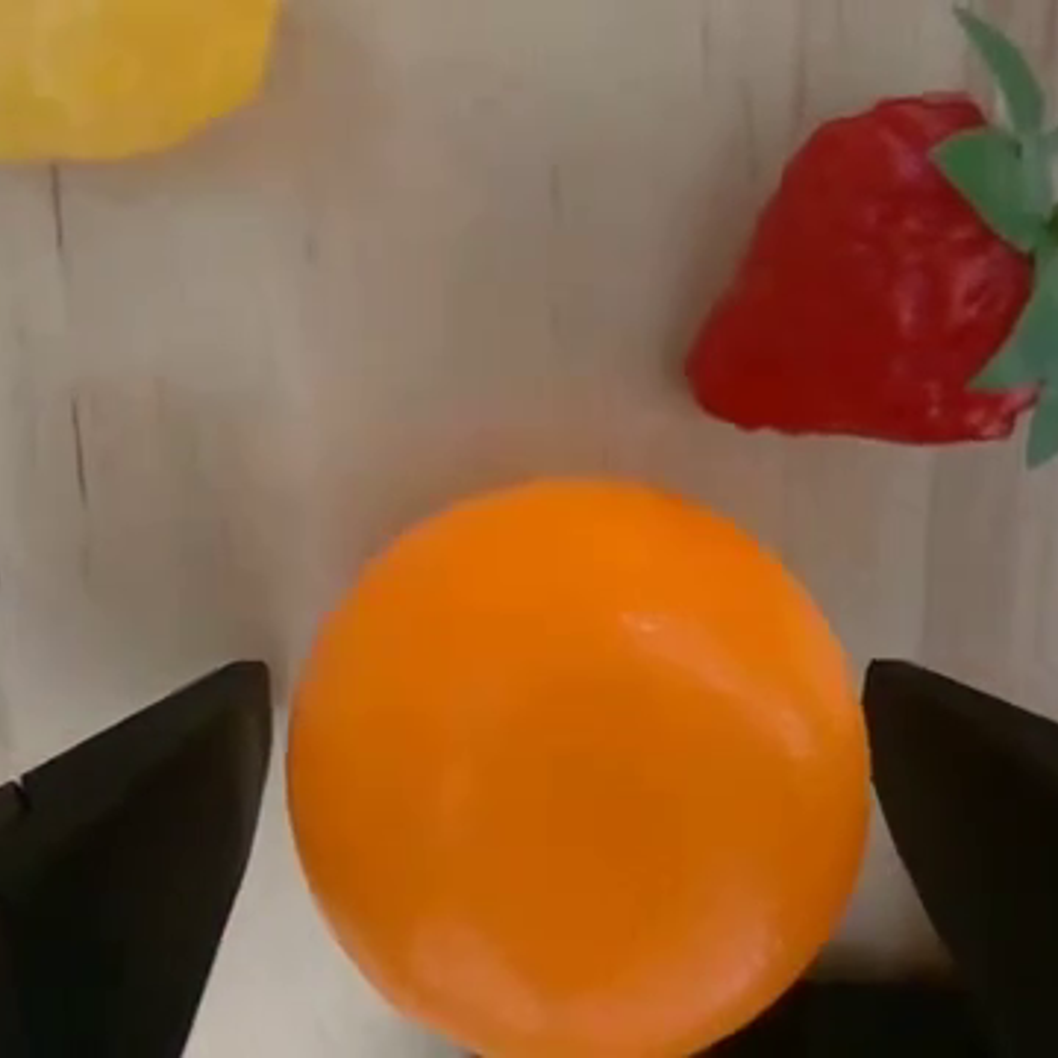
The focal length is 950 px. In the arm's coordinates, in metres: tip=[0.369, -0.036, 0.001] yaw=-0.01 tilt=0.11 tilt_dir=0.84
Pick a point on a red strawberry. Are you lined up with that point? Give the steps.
Red strawberry: pixel (897, 280)
Where the gripper would land: (585, 695)
Error right in the picture: about 0.025 m
Error up in the picture: about 0.046 m
Picture right, in the arm's axes = (cos(yaw), sin(yaw)) = (cos(-0.01), sin(-0.01)) = (1.000, -0.010)
Picture up, in the arm's axes = (-sin(yaw), cos(yaw)) = (0.010, 1.000)
Move = error right * picture right + error up * picture up = 0.025 * (1.000, -0.010) + 0.046 * (0.010, 1.000) = (0.025, 0.046) m
New position = tip + move = (0.369, -0.036) + (0.025, 0.046) = (0.394, 0.010) m
Distance to move = sqrt(0.025^2 + 0.046^2) = 0.052 m
Lined up (within 0.02 m)? 0.052 >= 0.02, so no
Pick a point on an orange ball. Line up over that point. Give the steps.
Orange ball: pixel (571, 771)
Where the gripper would land: (585, 695)
Error right in the picture: about -0.005 m
Error up in the picture: about 0.005 m (measured in the arm's xy plane; from this camera angle, the point appears below the landing spot)
Picture right, in the arm's axes = (cos(yaw), sin(yaw)) = (cos(-0.01), sin(-0.01)) = (1.000, -0.010)
Picture up, in the arm's axes = (-sin(yaw), cos(yaw)) = (0.010, 1.000)
Move = error right * picture right + error up * picture up = -0.005 * (1.000, -0.010) + 0.005 * (0.010, 1.000) = (-0.005, 0.005) m
New position = tip + move = (0.369, -0.036) + (-0.005, 0.005) = (0.364, -0.031) m
Distance to move = sqrt((-0.005)^2 + 0.005^2) = 0.007 m
Already lined up (within 0.02 m)? 0.007 < 0.02, so yes
